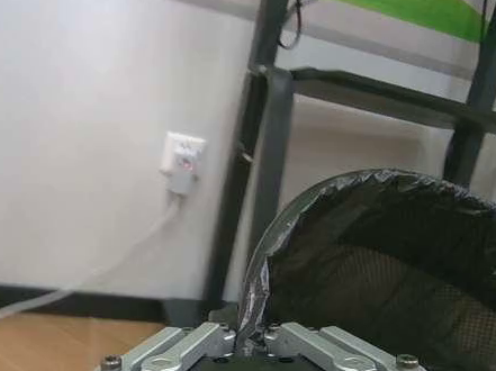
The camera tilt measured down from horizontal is 9 degrees.
